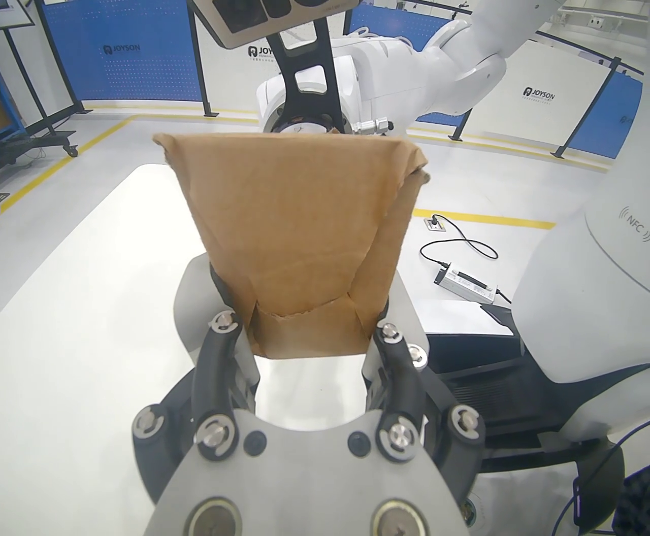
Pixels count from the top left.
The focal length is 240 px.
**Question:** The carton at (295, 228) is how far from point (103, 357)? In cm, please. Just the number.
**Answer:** 34.9

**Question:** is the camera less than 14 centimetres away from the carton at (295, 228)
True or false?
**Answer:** true

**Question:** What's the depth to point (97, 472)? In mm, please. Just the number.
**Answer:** 214

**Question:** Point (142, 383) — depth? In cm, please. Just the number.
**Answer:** 27.7

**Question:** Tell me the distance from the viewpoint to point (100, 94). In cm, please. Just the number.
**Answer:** 250.9

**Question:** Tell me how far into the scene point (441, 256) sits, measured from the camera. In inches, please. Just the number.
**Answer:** 55.6

